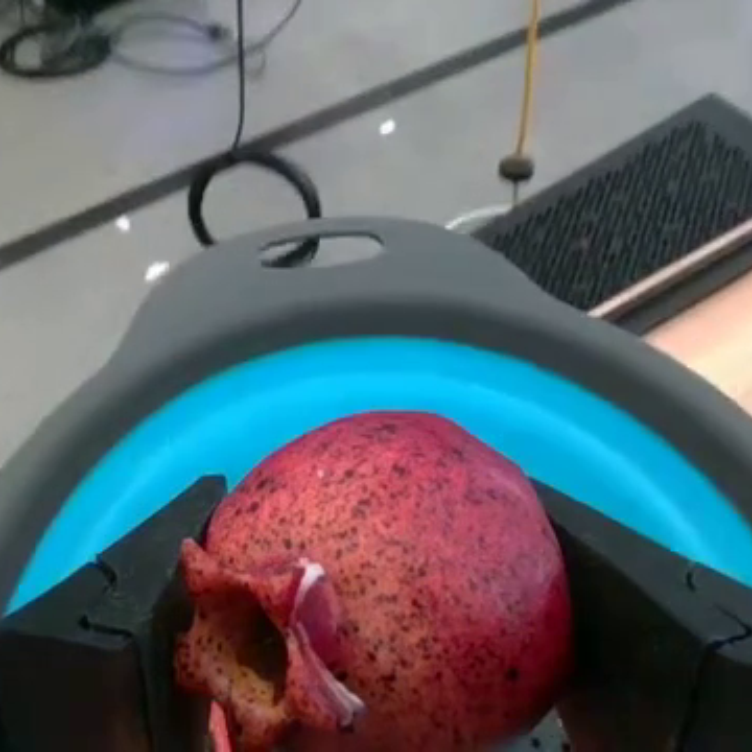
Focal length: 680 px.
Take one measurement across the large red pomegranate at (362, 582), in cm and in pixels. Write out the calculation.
True span ≈ 4.5 cm
Endpoints: (184, 582), (567, 582)
Apparent span = 567 - 184 = 383 px
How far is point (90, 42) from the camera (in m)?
1.984
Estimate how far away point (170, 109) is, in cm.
182.6
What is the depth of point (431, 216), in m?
1.609
